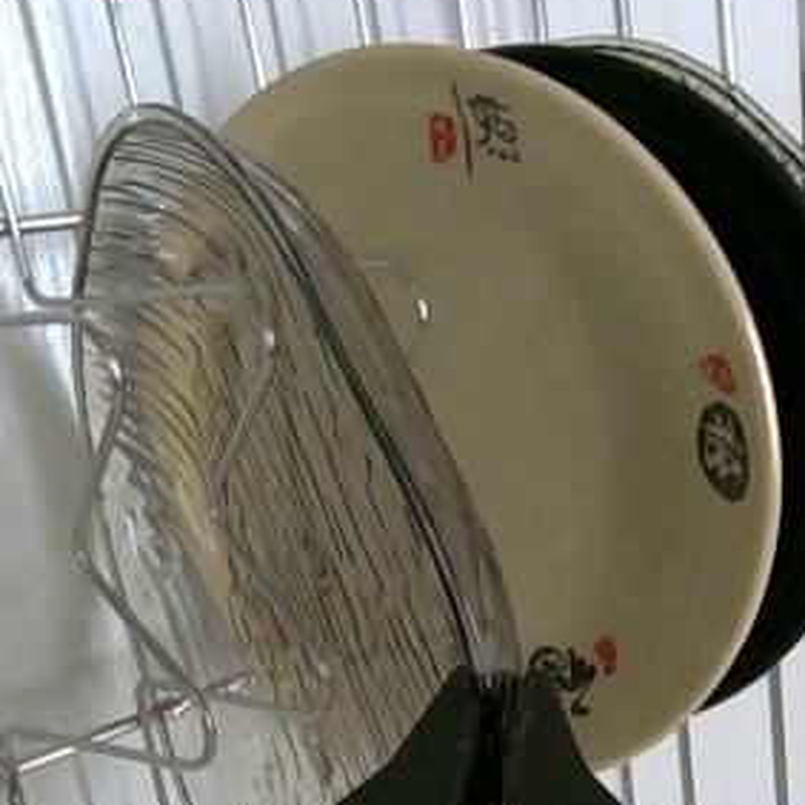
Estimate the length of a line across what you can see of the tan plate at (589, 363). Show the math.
True size ≈ 12.7 cm
Edges: (387, 47), (735, 647)
Apparent size = √((735 − 387)² + (647 − 47)²) = 694 px
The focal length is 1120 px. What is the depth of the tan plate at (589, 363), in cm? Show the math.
Distance from the camera = focal length × true size / apparent size = 1120 × 12.7 / 694 = 20.5 cm
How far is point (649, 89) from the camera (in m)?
0.204
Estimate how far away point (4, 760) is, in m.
0.258
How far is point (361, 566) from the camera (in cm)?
16.2
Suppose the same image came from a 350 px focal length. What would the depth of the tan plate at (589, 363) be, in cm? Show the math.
Distance from the camera = focal length × true size / apparent size = 350 × 12.7 / 694 = 6.4 cm
